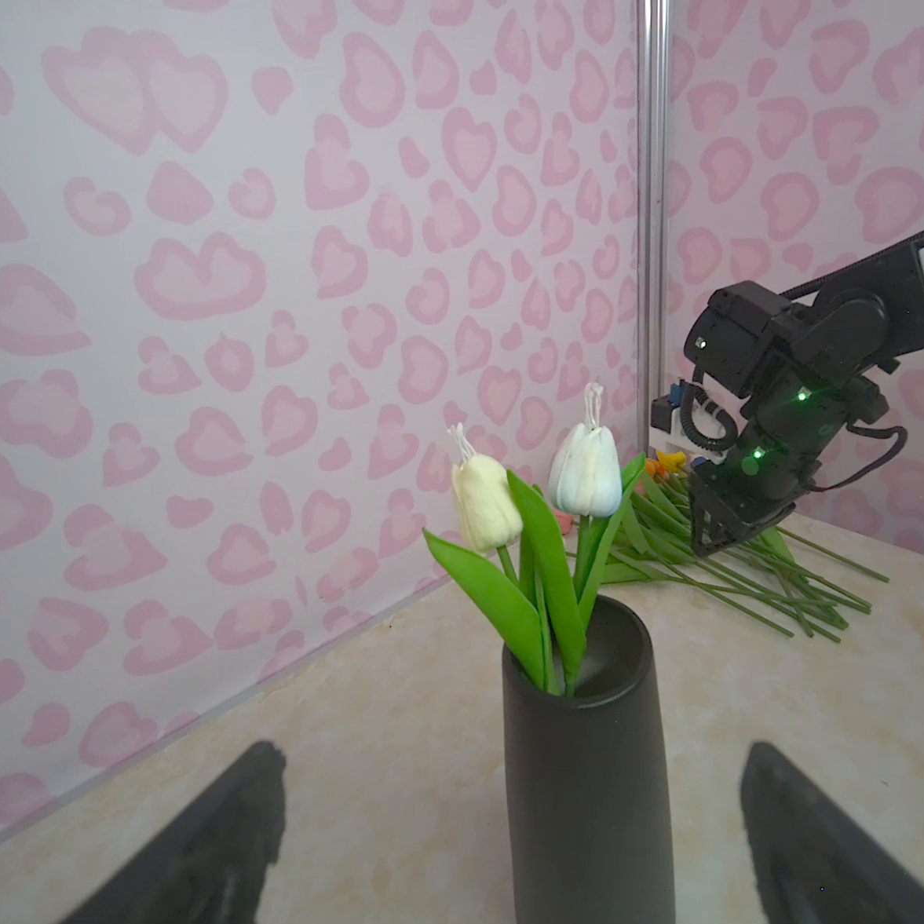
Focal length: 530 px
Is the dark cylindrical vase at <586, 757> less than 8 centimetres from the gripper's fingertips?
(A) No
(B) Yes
A
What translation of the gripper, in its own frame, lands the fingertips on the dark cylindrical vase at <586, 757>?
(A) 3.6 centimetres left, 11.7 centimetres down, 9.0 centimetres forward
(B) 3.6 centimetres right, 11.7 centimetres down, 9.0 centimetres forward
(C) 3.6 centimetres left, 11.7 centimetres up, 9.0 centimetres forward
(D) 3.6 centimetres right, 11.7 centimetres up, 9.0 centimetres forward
B
